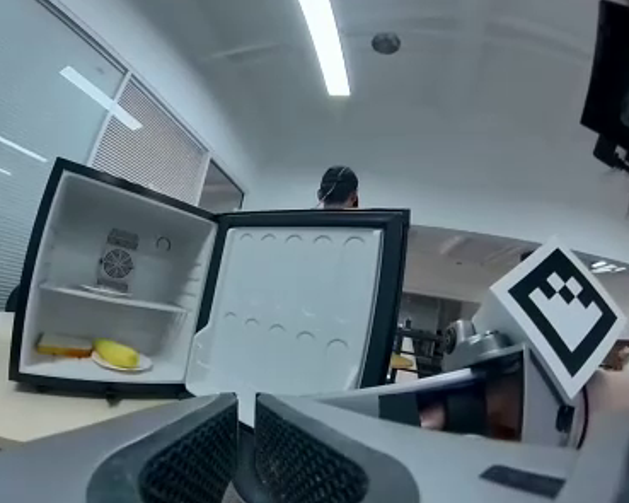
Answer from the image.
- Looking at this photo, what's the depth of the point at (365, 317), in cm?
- Somewhere near 41.6cm.
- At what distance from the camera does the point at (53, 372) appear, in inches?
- Looks like 11.9in.
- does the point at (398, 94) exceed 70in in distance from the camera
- yep
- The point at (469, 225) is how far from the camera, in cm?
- It's about 252.5cm away.
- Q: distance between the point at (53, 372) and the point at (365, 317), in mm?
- The distance is about 602mm.
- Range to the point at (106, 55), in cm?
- Looks like 108.9cm.
